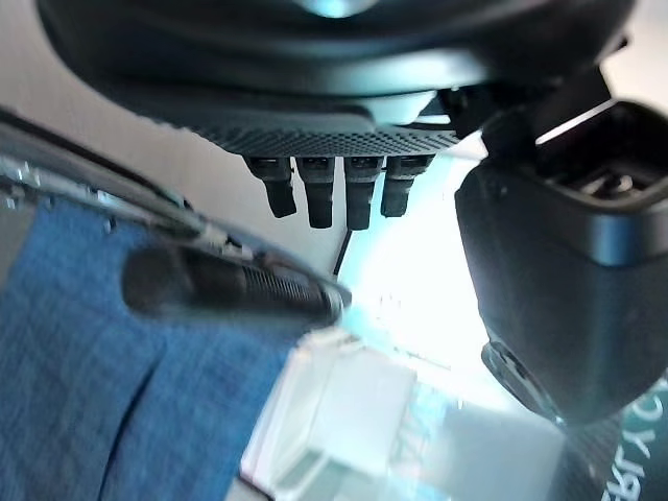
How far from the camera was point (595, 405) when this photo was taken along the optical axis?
6.5cm

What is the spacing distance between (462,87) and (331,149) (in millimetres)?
36

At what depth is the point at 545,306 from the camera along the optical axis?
0.06 meters

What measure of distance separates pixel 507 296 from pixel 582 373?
1.9cm

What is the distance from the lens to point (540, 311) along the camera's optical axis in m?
0.06

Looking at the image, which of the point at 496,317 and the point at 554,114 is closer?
the point at 554,114

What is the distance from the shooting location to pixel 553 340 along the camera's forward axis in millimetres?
62

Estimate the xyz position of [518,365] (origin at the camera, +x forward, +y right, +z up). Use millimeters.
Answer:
(78, 42, -26)

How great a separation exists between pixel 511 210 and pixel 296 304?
14.5cm

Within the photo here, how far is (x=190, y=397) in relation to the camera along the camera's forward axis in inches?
9.66

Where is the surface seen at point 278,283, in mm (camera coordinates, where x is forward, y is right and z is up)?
(175, -39, -12)

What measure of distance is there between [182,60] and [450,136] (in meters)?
0.05

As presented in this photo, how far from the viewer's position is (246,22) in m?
0.04

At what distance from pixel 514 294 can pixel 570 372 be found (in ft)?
0.06

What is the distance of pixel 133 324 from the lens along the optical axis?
0.29 m

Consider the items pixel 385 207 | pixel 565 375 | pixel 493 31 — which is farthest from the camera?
pixel 385 207

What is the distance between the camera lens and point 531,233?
5.6 cm

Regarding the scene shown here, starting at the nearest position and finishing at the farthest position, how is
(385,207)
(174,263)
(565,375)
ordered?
(565,375), (174,263), (385,207)

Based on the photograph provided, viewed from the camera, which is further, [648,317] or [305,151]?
[305,151]

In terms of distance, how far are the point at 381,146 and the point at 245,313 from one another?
9.8cm

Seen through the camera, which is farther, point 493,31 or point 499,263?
point 499,263

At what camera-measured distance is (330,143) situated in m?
0.07

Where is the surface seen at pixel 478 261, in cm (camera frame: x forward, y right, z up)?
(7.2, 3.0, 0.0)
